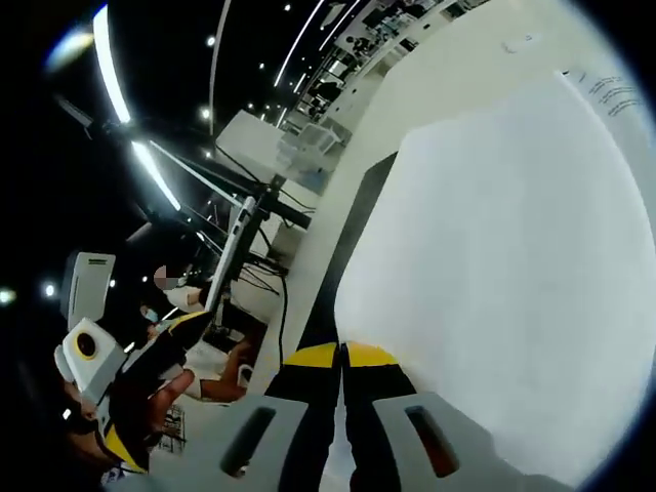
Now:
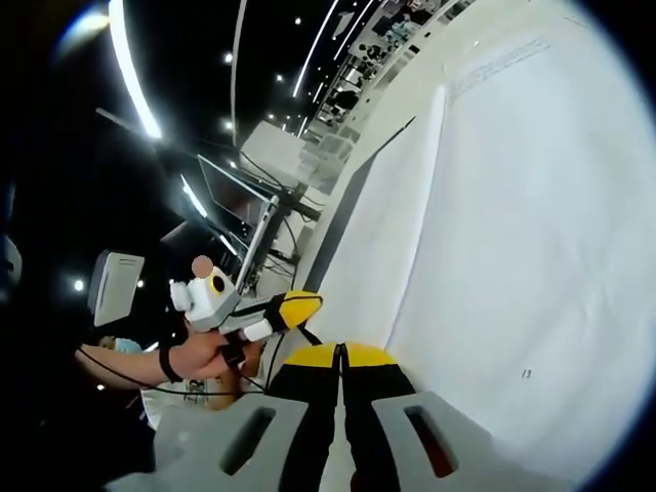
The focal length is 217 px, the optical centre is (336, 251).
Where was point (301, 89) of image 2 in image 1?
[283, 79]
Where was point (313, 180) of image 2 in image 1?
[290, 172]
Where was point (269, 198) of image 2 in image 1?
[244, 199]
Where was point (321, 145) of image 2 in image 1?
[300, 135]
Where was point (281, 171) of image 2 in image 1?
[258, 163]
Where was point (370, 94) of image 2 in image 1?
[357, 85]
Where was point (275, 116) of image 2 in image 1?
[254, 105]
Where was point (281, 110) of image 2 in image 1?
[261, 99]
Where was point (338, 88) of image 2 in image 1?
[321, 79]
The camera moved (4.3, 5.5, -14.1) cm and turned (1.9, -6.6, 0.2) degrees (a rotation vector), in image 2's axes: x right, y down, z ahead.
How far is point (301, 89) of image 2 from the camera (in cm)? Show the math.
Match in image 1: (283, 79)
Lens distortion: too large to triangulate
Depth: about 397.7 cm
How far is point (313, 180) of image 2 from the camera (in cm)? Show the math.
Match in image 1: (290, 172)
Lens distortion: small
With the camera's turn undone = (290, 172) rotated by (-1.9, 6.6, -0.2) degrees = (316, 181)
Parallax in x = 316 - 313 = 3 px, too small to triangulate
Depth: about 408.3 cm
